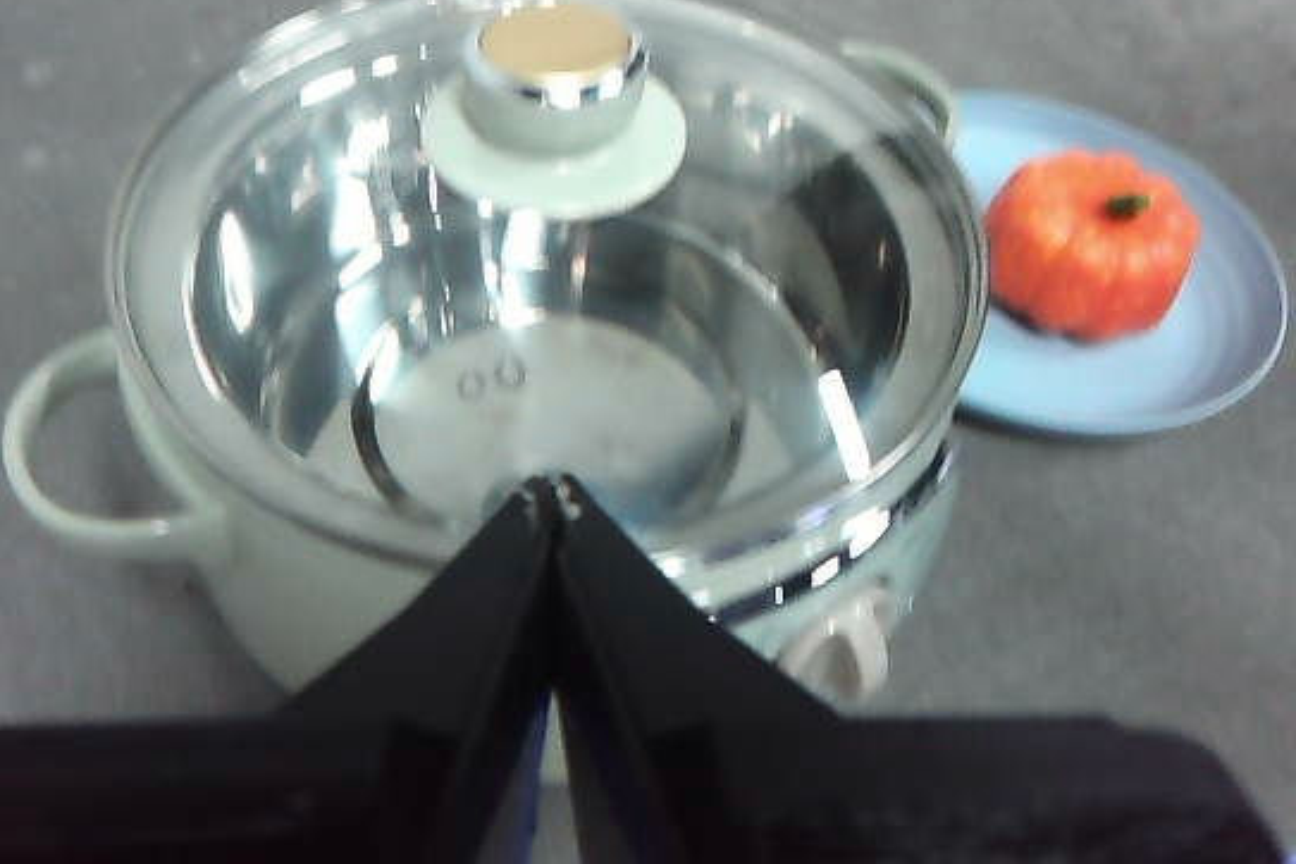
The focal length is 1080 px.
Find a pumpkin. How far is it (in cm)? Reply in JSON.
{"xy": [1091, 232], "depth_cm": 42.4}
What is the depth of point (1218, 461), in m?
0.42
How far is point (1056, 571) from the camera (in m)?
0.39
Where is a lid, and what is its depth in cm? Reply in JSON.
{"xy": [710, 304], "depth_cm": 42.1}
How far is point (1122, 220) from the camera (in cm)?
42.7
